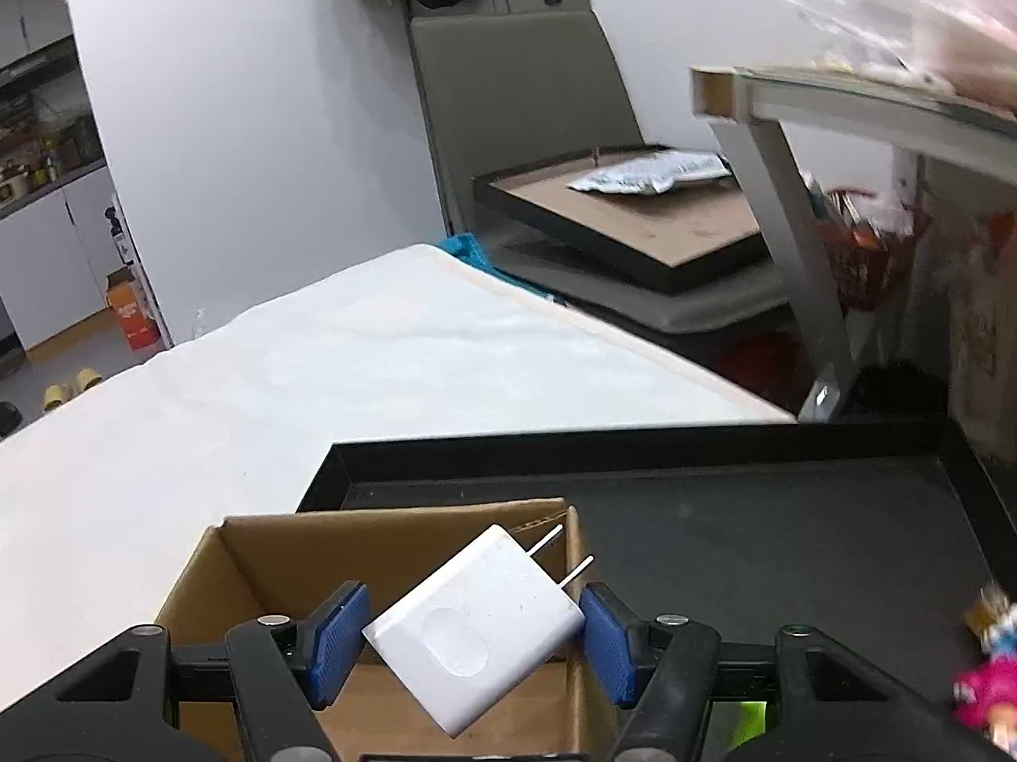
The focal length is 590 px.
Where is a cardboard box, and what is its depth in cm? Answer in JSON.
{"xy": [254, 566], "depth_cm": 23.5}
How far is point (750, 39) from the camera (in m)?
0.64
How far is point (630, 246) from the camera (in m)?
0.57
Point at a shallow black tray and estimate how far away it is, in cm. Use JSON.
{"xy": [871, 535], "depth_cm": 26.8}
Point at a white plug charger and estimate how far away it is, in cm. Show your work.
Location: (473, 630)
Opposite edges: (406, 685), (544, 572)
Span in the image = sqrt((544 - 406)**2 + (685 - 572)**2) = 178 px
Physical span ~ 3.9 cm
Distance from the camera = focal length * physical span / span in the image = 590 * 3.9 / 178 = 12.9 cm
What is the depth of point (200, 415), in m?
0.51
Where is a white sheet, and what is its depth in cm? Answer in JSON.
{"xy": [97, 502], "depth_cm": 43.1}
